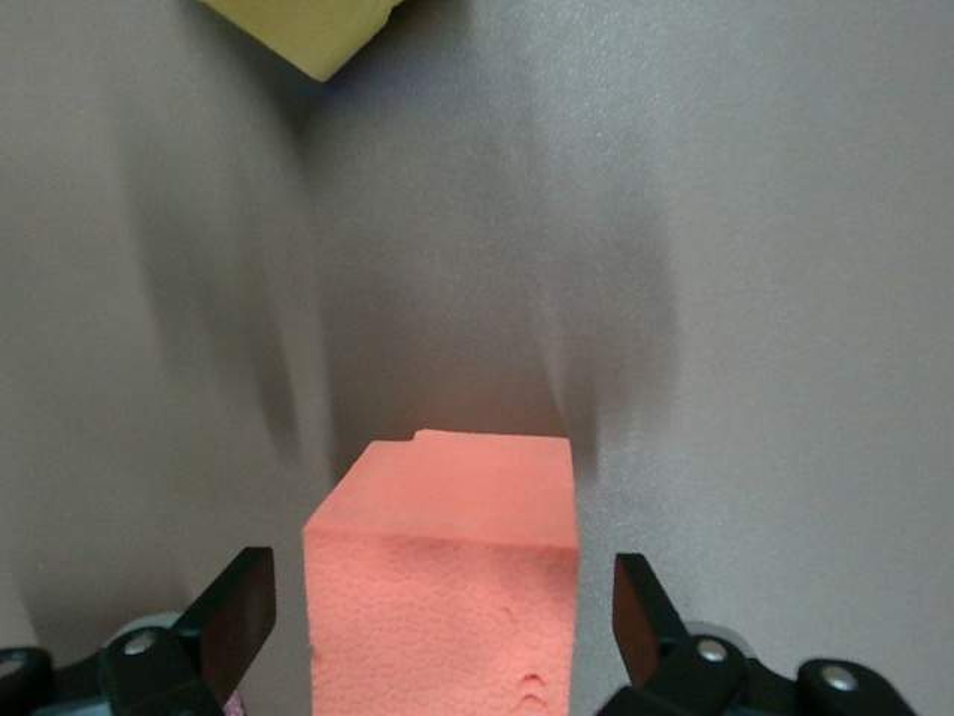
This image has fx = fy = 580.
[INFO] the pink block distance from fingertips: 4.9 centimetres
